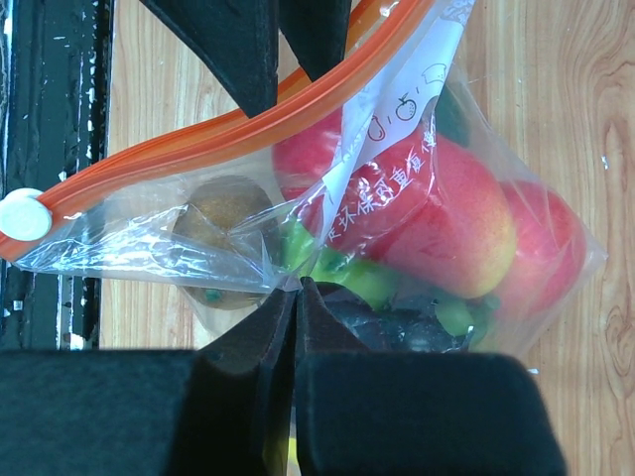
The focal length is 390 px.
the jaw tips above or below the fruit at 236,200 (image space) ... Below.
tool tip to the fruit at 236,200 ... 4.2 centimetres.
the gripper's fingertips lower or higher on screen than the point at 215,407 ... Higher.
